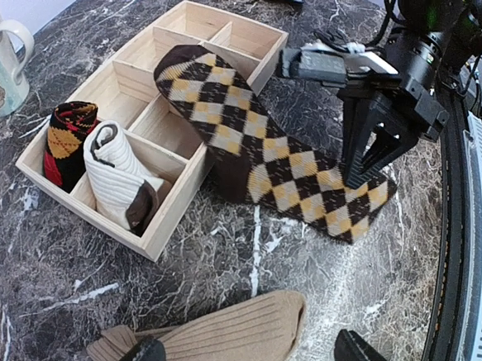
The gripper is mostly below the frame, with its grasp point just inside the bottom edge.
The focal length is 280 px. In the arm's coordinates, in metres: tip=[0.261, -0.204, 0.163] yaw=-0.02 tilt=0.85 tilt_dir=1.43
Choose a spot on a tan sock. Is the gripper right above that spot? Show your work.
Tan sock: pixel (228, 350)
Spot straight below the gripper: (228, 334)
Offset right in the picture ≈ 0.000 m
Offset up in the picture ≈ -0.013 m
Picture right, in the arm's axes = (cos(yaw), sin(yaw)) = (cos(-0.02), sin(-0.02)) = (1.000, -0.020)
Picture up, in the arm's axes = (-sin(yaw), cos(yaw)) = (0.020, 1.000)
Move = offset right · picture right + offset up · picture up = 0.000 · (1.000, -0.020) + (-0.013) · (0.020, 1.000) = (0.000, -0.013) m
New position = tip + move = (0.261, -0.204) + (0.000, -0.013) = (0.261, -0.217) m
Length of the move = √(0.000² + (-0.013)²) = 0.013 m
Lined up (within 0.02 m)? 0.013 < 0.02, so yes
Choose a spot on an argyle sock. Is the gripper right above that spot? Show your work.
Argyle sock: pixel (264, 168)
Spot straight below the gripper: (228, 334)
Offset right in the picture ≈ 0.033 m
Offset up in the picture ≈ 0.146 m
Picture right, in the arm's axes = (cos(yaw), sin(yaw)) = (cos(-0.02), sin(-0.02)) = (1.000, -0.020)
Picture up, in the arm's axes = (-sin(yaw), cos(yaw)) = (0.020, 1.000)
Move = offset right · picture right + offset up · picture up = 0.033 · (1.000, -0.020) + 0.146 · (0.020, 1.000) = (0.036, 0.145) m
New position = tip + move = (0.261, -0.204) + (0.036, 0.145) = (0.297, -0.059) m
Length of the move = √(0.036² + 0.145²) = 0.149 m
Lined up (within 0.02 m)? 0.149 ≥ 0.02, so no
